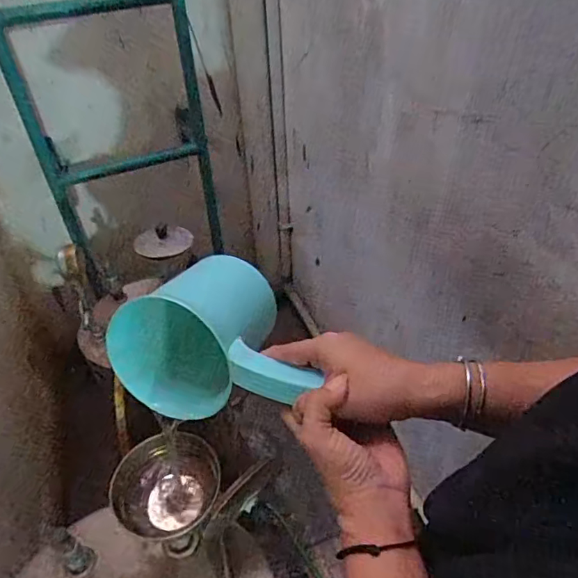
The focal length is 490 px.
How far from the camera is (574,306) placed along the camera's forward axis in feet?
1.869

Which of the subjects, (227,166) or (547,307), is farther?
(227,166)

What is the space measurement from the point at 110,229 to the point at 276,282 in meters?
0.589

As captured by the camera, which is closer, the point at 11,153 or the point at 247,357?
the point at 247,357

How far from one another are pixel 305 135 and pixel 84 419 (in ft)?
3.218

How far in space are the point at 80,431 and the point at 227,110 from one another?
942 mm

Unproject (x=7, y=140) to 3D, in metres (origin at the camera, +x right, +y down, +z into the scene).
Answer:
(-0.727, -0.384, 1.263)

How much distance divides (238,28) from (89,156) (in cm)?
54.6

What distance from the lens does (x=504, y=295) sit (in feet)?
2.268

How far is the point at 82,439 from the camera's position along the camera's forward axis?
1242mm

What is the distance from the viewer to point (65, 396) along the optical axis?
1280mm

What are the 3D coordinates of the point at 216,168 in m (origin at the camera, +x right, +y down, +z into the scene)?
(-0.224, -0.373, 1.517)

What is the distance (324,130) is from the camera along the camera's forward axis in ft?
4.494

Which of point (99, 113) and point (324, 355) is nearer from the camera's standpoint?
point (324, 355)

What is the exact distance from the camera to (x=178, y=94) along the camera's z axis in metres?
1.311

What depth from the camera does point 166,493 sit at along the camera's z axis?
577mm

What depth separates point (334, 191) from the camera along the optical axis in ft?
4.112

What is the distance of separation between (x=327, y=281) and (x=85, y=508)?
0.816 metres

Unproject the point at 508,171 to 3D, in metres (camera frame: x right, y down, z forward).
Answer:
(0.271, -0.145, 0.606)

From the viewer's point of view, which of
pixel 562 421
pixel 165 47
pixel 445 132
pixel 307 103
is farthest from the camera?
pixel 307 103

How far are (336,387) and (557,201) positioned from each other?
37.4 centimetres

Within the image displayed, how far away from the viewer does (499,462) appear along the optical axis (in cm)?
35.9

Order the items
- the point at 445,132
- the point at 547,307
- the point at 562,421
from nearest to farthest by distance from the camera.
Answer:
the point at 562,421, the point at 547,307, the point at 445,132
